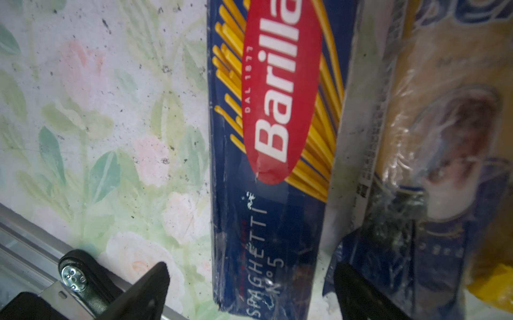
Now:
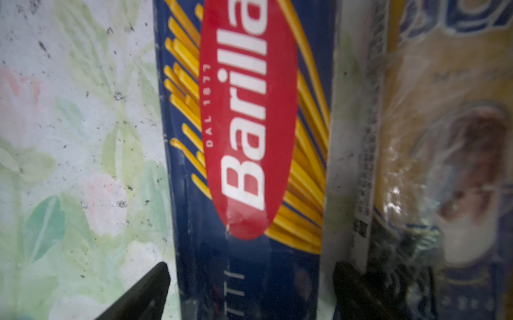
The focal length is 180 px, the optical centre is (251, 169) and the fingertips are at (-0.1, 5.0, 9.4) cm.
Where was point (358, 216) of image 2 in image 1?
[361, 181]
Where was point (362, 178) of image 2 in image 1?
[368, 148]
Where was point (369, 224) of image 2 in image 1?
[369, 187]
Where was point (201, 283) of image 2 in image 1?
[232, 218]
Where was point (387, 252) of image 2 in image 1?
[380, 208]
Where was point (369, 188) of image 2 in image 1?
[373, 157]
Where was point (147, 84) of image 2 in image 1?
[190, 59]
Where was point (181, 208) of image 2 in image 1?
[219, 161]
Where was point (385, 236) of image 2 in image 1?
[381, 196]
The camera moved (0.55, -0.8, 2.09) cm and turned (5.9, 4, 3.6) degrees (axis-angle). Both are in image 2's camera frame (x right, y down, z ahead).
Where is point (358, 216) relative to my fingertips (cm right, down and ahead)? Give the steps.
Match in image 1: (361, 181)
Lens distortion: small
Corrected for the turn = (361, 181) rotated by (-5.9, -4, -3.6) degrees = (346, 193)
Parallax in y = 193 - 216 = -23 px
Pixels from centre = 193 - 169 = 24 px
Depth = (focal length * move down - pixels from centre * move ahead) / parallax = (180 * (-0.8) - 24 * 2.09) / (-23) = (-144 - 50.16) / (-23) = -194.16 / (-23) = 8.4 cm
Right of the camera = (x - centre x) * depth / focal length = (358 - 251) * 8.4 / 180 = 5.0 cm
Down from the camera = (y - centre y) * depth / focal length = (216 - 169) * 8.4 / 180 = 2.2 cm
From the fingertips = (right, down, depth) - fingertips = (5.0, 2.2, 8.4) - (-0.1, 5.0, 9.4) = (5.1, -2.8, -1.0) cm
If I closed now, would that point be between the fingertips? no
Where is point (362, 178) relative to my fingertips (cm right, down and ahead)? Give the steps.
Match in image 1: (368, 148)
Lens distortion: small, but non-square pixels can throw off triangulation
Estimated depth ≈ 8.5 cm
Right of the camera = (x - centre x) * depth / focal length = (362 - 251) * 8.5 / 180 = 5.2 cm
Down from the camera = (y - centre y) * depth / focal length = (178 - 169) * 8.5 / 180 = 0.4 cm
From the fingertips = (right, down, depth) - fingertips = (5.2, 0.4, 8.5) - (-0.1, 5.0, 9.4) = (5.3, -4.6, -0.9) cm
If I closed now, would that point be between the fingertips? no
